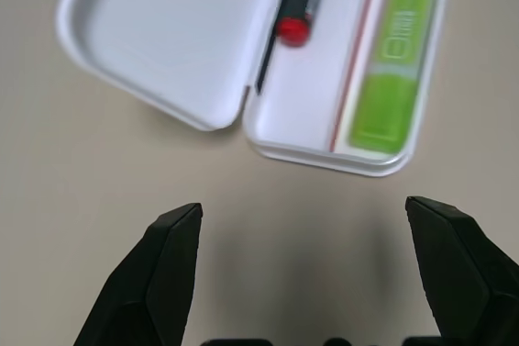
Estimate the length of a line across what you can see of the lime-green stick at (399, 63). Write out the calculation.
Physical span ≈ 2.6 cm
Edges: (371, 56), (420, 68)
Span in pixels = √((420 - 371)² + (68 - 56)²) = 50 px
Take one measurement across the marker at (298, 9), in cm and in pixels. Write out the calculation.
Physical span ≈ 1.8 cm
Edges: (282, 4), (314, 14)
Span in pixels = √((314 - 282)² + (14 - 4)²) = 34 px
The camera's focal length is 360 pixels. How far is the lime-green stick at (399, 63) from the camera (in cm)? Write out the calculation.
Depth = focal length · physical span / span in pixels = 360 · 2.6 / 50 = 18.7 cm
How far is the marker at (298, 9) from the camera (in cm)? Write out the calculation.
Depth = focal length · physical span / span in pixels = 360 · 1.8 / 34 = 19.1 cm
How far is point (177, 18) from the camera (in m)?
0.166
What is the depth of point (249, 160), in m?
0.193
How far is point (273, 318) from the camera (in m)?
0.171
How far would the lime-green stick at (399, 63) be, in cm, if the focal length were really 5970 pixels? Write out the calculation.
Depth = focal length · physical span / span in pixels = 5970 · 2.6 / 50 = 310.4 cm
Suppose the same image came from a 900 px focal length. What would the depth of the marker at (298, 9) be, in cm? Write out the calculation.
Depth = focal length · physical span / span in pixels = 900 · 1.8 / 34 = 47.6 cm
